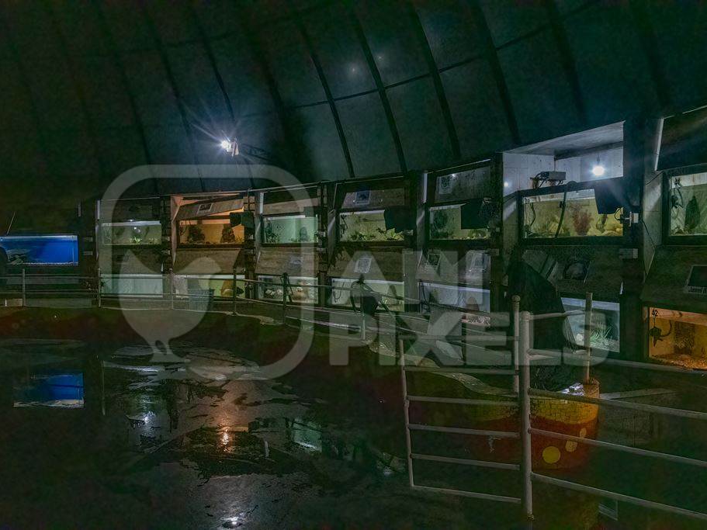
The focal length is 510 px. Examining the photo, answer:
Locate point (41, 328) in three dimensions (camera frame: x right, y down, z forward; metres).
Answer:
(-9.57, 1.95, 15.42)

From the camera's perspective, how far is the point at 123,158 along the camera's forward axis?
21062mm

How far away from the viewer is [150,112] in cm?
1997

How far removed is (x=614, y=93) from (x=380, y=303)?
6.43m

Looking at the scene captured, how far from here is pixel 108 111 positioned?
20.3 m

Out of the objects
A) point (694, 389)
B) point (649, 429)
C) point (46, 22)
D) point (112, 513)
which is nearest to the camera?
point (112, 513)

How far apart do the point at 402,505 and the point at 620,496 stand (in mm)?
1933

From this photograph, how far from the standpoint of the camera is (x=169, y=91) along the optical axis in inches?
767

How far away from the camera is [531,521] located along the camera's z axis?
4.38 meters

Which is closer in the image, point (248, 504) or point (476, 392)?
point (248, 504)

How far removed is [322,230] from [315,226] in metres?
1.12

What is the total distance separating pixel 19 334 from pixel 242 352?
7.87 m

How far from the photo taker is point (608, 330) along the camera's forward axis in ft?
32.9

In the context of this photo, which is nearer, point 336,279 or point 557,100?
point 557,100

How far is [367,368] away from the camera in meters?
9.32

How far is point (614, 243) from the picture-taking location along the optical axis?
32.5 feet

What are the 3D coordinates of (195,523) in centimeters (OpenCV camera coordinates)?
(-144, 235, 459)

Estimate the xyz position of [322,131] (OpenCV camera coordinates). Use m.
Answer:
(-1.05, -4.49, 17.05)

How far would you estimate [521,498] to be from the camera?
4508 mm

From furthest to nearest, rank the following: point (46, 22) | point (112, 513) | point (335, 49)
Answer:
point (46, 22)
point (335, 49)
point (112, 513)

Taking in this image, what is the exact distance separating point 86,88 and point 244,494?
20.2m

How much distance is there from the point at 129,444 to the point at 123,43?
17.4 meters

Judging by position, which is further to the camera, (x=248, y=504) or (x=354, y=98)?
(x=354, y=98)
